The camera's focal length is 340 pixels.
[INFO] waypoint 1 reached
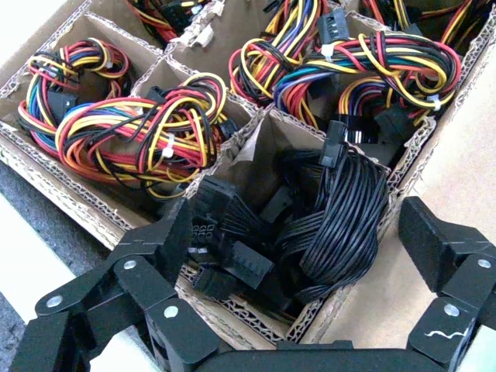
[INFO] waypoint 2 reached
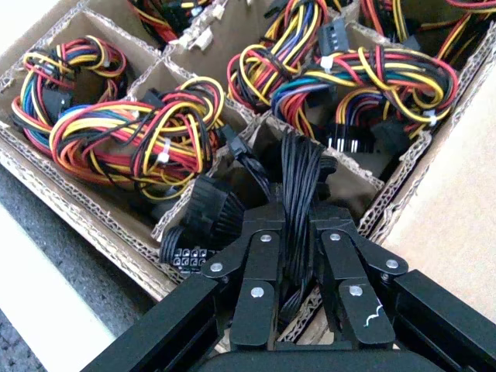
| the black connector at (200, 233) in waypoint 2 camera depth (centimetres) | 17 |
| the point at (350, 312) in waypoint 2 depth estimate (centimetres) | 8 |
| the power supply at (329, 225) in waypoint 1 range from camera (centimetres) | 15 |
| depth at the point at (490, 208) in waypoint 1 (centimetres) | 17 |
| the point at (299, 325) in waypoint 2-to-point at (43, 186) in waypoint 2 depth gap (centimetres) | 3 |
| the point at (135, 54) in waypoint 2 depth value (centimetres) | 25 |
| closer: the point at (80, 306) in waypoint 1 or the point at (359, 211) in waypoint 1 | point at (80, 306) in waypoint 1 |
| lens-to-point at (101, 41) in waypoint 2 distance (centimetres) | 25 |
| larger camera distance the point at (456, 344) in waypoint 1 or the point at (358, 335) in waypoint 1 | point at (358, 335) in waypoint 1 |
